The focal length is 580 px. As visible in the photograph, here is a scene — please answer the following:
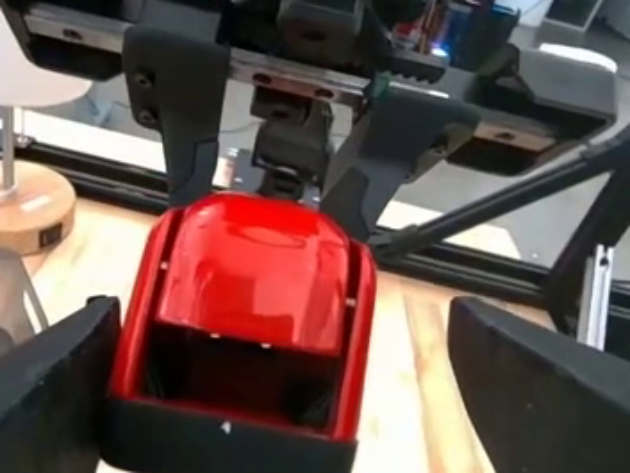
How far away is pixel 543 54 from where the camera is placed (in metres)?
0.172

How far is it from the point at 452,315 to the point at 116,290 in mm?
503

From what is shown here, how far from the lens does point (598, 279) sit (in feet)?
2.279

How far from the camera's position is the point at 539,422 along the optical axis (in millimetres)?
84

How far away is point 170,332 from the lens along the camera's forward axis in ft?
0.306

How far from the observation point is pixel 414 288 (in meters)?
0.709

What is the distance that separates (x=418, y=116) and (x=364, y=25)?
0.031 meters

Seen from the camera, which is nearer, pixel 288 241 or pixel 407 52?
pixel 288 241

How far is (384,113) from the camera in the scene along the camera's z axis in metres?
0.165

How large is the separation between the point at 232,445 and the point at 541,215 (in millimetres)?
2804

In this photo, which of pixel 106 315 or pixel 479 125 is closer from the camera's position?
pixel 106 315

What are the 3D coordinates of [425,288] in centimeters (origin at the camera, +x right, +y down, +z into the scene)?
(12.9, 6.2, 71.6)

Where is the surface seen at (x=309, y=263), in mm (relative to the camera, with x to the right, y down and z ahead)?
(-1, 4, 99)

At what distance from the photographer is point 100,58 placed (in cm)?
18.8

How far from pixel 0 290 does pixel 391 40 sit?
407 mm

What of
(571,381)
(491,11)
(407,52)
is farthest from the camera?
(491,11)

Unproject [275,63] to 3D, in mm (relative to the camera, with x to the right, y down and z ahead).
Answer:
(-13, -54, 178)

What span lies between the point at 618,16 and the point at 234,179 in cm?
517.1

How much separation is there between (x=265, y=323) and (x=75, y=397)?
0.100 ft

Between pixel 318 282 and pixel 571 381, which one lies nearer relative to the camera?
pixel 571 381

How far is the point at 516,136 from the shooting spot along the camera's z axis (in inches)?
7.63

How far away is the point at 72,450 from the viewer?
78 mm

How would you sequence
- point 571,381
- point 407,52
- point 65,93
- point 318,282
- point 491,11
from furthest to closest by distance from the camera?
point 491,11
point 65,93
point 407,52
point 318,282
point 571,381
